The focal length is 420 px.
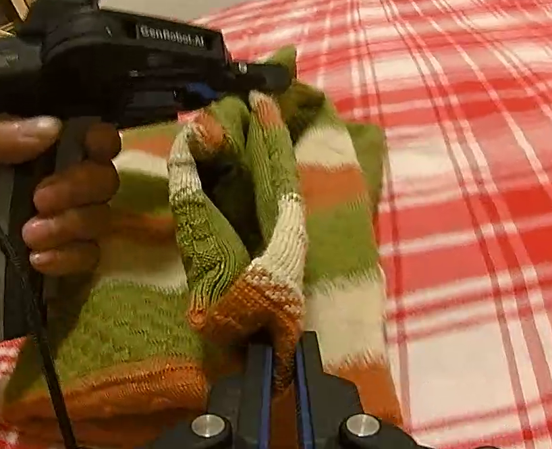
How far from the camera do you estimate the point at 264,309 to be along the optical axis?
11.1cm

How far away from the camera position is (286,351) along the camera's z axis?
11.0cm

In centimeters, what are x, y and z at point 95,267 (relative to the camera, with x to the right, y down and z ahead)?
(-8.8, 2.0, 18.8)

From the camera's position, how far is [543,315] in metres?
0.154

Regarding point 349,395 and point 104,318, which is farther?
point 104,318

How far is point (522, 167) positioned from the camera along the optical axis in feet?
0.767

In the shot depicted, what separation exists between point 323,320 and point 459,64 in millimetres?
340

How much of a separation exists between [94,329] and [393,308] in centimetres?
13.8

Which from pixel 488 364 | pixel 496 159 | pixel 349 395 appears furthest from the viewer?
pixel 496 159

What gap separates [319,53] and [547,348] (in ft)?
1.485

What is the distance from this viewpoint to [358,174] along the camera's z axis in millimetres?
219

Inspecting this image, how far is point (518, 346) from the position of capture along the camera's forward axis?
0.487ft

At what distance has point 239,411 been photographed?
0.269 feet

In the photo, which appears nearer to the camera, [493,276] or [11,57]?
[11,57]

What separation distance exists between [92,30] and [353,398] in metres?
0.143

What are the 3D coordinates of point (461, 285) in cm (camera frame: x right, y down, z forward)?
(8.9, 2.9, 18.3)

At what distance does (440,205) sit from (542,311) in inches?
3.66

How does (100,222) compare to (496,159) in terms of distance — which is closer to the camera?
(100,222)

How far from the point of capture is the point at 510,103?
294 mm

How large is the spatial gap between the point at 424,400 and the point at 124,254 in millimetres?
153

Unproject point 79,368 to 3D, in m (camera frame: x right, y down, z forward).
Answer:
(-0.087, 0.063, 0.160)

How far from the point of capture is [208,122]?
17.5 cm

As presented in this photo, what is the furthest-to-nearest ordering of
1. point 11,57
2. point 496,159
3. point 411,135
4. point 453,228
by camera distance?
point 411,135 > point 496,159 > point 453,228 > point 11,57
